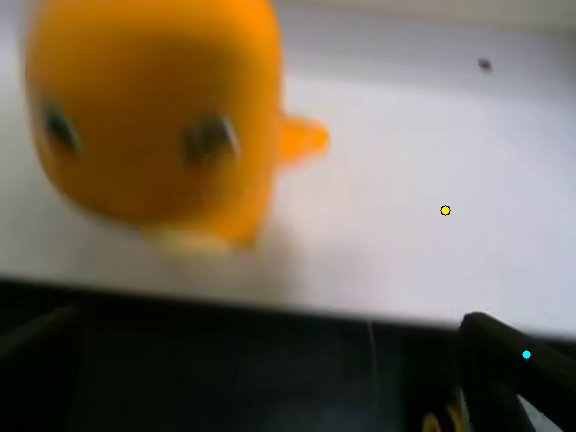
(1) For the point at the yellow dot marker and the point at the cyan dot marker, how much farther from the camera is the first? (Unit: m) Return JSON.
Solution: {"result_m": 0.13}
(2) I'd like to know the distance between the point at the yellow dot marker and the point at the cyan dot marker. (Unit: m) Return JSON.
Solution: {"result_m": 0.14}
